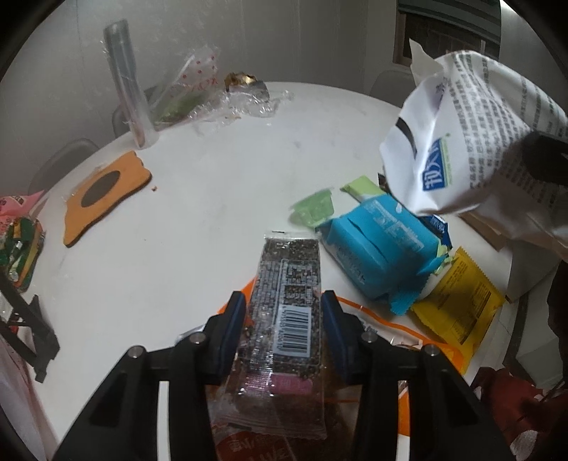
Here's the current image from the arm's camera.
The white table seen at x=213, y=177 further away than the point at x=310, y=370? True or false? True.
